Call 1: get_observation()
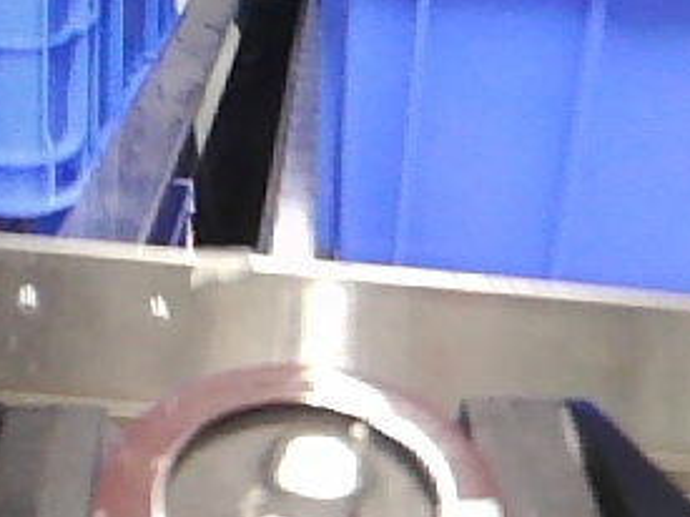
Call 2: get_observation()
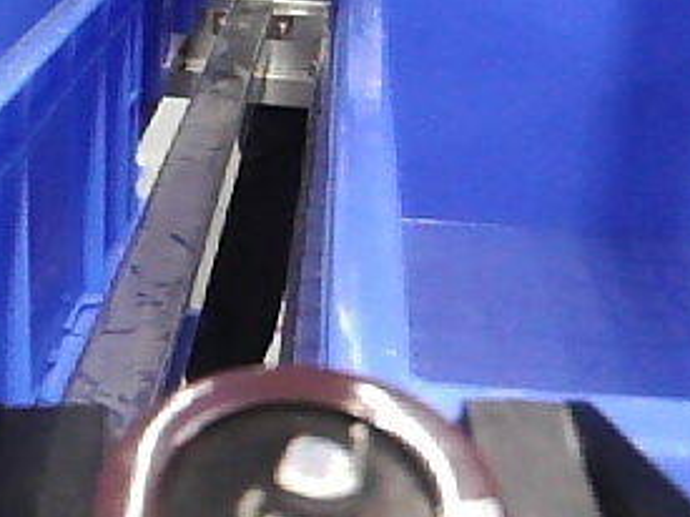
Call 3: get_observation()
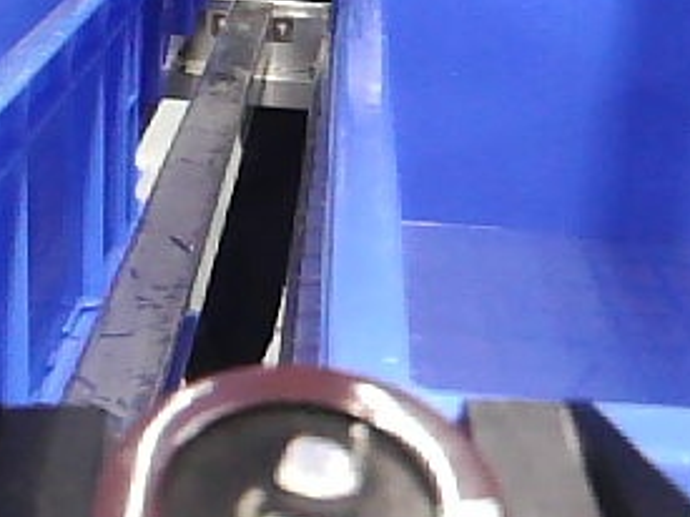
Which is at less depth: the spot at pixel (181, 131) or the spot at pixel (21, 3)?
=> the spot at pixel (21, 3)
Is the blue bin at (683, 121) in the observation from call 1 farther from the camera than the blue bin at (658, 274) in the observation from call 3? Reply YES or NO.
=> NO
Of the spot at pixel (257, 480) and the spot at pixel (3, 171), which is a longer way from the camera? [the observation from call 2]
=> the spot at pixel (3, 171)
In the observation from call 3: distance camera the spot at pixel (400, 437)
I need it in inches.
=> about 3.8 in
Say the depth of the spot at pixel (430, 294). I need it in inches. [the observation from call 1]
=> about 19.3 in
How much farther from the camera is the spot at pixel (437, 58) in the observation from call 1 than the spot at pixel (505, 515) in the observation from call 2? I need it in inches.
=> 15.1 in
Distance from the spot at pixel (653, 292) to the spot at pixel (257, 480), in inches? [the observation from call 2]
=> about 22.0 in
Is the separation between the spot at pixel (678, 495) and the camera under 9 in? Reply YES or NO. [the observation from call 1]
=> YES
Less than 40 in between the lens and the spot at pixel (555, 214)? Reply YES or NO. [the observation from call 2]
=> YES
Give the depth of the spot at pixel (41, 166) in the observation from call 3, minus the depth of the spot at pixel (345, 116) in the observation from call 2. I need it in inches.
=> 2.8 in
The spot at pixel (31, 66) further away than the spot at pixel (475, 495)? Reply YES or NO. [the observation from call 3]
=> YES
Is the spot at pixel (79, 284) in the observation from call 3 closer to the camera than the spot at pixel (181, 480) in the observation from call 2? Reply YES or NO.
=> NO
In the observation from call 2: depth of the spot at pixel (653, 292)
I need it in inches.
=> about 24.8 in
